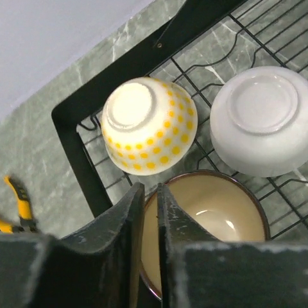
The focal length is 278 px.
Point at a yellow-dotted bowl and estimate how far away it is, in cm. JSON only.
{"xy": [149, 125], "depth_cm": 27.9}
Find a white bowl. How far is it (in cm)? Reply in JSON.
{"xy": [267, 118], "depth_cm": 23.7}
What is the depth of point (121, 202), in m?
0.112
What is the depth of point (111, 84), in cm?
34.8
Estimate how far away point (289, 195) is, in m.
0.284
